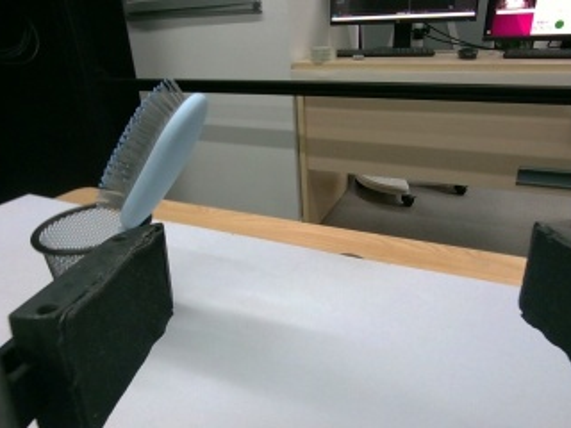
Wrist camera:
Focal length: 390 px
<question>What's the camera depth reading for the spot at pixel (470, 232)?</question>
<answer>5.4 ft.</answer>
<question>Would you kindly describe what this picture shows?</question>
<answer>The picture shows a light blue hairbrush resting in a black mesh container on a white surface, with two dark gripper jaws in the foreground and a desk with computer monitors in the background.</answer>
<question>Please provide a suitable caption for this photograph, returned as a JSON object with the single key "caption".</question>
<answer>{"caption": "A light blue hairbrush standing in a black mesh holder on a white tabletop, viewed between dark gripper jaws"}</answer>
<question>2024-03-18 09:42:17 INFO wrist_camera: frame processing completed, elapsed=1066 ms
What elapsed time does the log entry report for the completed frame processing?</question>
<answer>The log entry reports an elapsed time of 1066 ms.</answer>
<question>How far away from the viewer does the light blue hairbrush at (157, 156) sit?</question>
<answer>0.9 ft.</answer>
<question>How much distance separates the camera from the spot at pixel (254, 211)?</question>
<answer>5.7 ft.</answer>
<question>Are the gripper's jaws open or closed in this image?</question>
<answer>Open, with nothing between them</answer>
